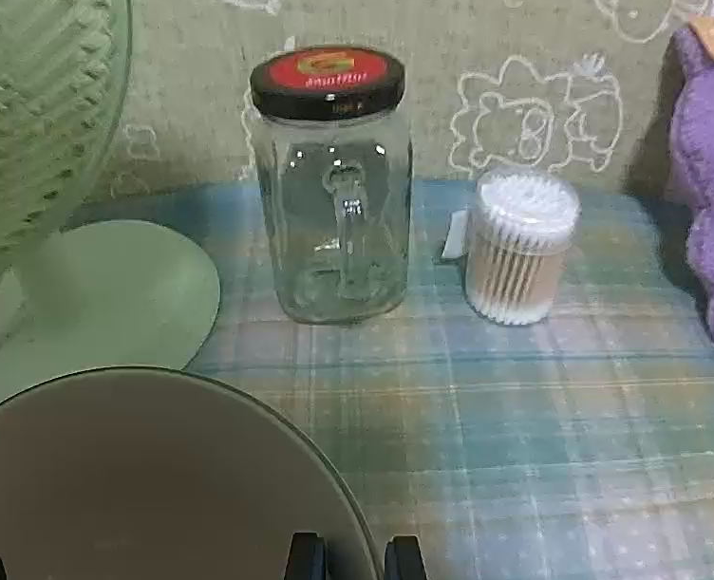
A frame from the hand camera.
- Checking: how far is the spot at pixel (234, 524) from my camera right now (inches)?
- 5.5 inches
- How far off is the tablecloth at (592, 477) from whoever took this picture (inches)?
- 10.1 inches
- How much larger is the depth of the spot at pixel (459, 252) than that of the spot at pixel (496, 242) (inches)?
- 1.9 inches
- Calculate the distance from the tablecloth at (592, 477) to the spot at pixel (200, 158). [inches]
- 13.0 inches
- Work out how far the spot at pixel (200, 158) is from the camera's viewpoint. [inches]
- 16.1 inches
